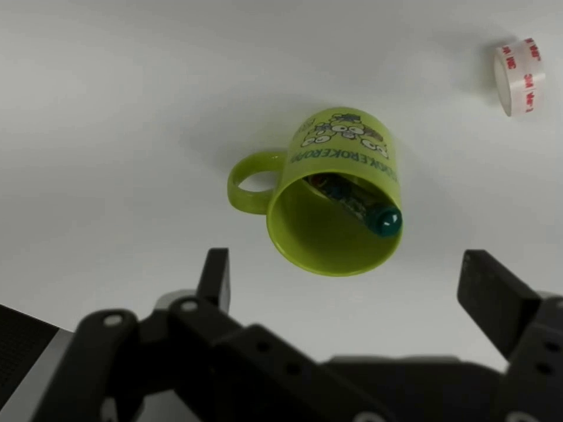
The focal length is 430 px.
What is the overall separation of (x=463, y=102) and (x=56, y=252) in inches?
17.01

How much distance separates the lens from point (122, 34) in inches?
12.46

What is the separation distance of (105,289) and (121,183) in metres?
0.17

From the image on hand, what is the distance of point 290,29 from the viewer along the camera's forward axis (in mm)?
297

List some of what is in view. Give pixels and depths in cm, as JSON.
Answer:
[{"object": "dark greenish marker", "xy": [358, 203], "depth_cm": 26.3}]

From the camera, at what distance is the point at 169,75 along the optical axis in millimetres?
329

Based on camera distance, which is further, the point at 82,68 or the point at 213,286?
the point at 82,68

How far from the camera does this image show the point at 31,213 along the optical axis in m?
0.44

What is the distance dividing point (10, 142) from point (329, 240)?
0.31m

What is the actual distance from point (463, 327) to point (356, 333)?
0.11m

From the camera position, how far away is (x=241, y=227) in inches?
16.08

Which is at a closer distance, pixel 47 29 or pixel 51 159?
pixel 47 29

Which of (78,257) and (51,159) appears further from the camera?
(78,257)

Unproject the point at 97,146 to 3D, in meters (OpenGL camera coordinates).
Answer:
(-0.165, 0.058, -0.379)

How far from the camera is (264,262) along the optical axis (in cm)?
43.1

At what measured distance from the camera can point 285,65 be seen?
0.31 m

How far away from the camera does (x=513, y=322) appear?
129mm

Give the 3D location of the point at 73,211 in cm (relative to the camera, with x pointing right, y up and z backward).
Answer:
(-21.2, 0.0, -43.1)
